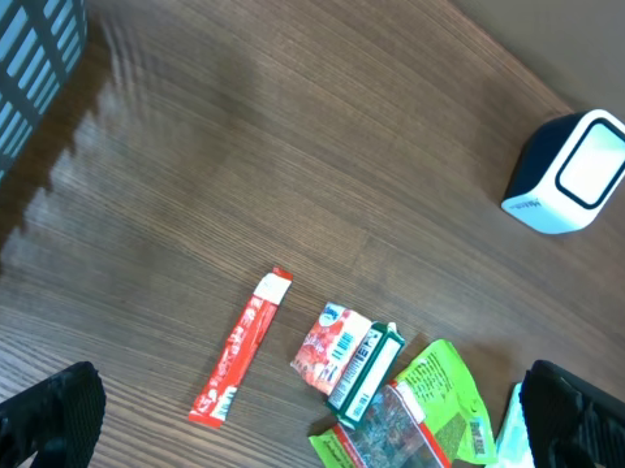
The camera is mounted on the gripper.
- To move the view from the long red packet near (x=211, y=407) over to the snack packet near (x=341, y=326), should the frame pan left or right?
a. left
b. right
- b
- An arm moving in from the image's left side grabs the first object it reaches horizontally. Which is it, the long red packet near (x=211, y=407) or the snack packet near (x=341, y=326)?
a. the snack packet
b. the long red packet
- b
